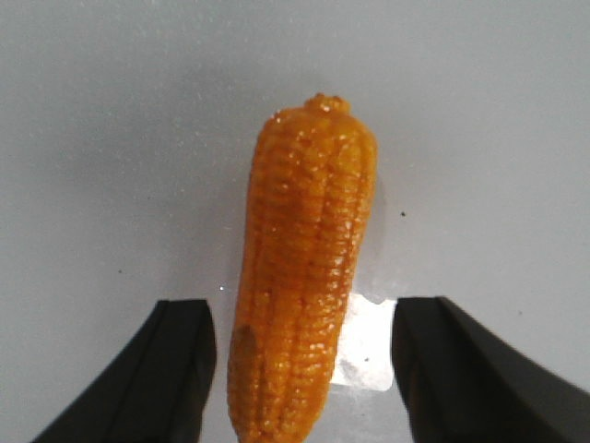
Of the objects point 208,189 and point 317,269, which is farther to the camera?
point 208,189

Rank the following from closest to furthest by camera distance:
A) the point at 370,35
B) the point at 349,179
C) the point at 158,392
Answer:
1. the point at 158,392
2. the point at 349,179
3. the point at 370,35

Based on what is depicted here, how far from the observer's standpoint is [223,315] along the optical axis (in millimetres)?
189

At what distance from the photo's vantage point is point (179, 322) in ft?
0.334

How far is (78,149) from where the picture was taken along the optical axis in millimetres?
182

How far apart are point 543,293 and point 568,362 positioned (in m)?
0.032

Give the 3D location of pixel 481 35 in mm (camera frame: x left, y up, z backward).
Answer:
(-74, 68, -178)

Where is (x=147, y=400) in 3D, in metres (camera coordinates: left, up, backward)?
(0.025, -0.033, -0.080)

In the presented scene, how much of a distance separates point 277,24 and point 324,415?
16.1 centimetres

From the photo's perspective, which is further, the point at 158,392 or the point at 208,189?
the point at 208,189

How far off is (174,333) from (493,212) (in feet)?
0.459

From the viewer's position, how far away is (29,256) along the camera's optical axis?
186 millimetres

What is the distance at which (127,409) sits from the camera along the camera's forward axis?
0.077 meters

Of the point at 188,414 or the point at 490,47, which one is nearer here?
the point at 188,414

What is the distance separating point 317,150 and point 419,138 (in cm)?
6.1

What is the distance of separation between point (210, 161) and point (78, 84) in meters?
0.059

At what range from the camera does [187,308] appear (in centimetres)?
10.7

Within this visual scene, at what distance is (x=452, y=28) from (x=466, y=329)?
129mm

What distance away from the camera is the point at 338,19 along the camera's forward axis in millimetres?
177

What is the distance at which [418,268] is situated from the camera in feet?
0.613

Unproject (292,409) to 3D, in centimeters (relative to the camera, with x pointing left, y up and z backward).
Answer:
(0.0, -6.7, -15.4)

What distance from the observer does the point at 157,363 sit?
8.9 centimetres

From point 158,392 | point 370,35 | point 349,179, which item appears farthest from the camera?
point 370,35
